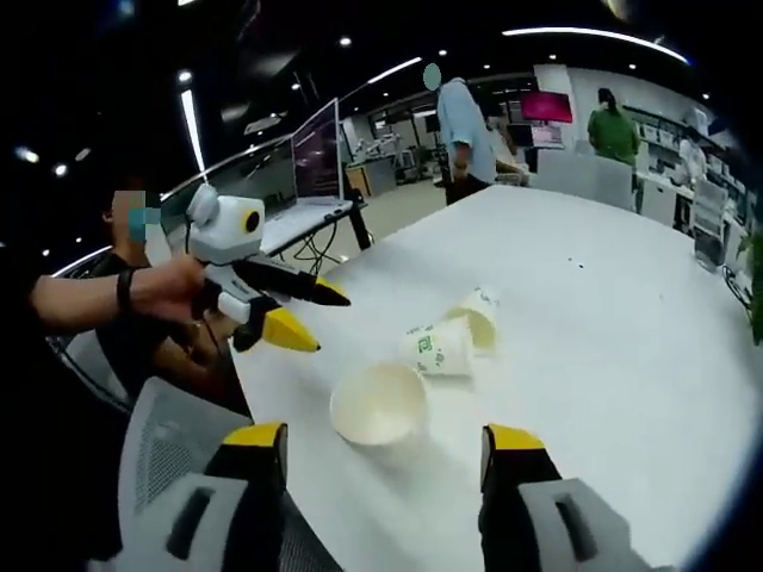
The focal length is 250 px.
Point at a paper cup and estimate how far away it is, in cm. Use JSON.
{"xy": [438, 350], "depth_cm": 26.6}
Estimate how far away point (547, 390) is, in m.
0.234
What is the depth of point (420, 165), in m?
4.694
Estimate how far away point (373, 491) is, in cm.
20.1
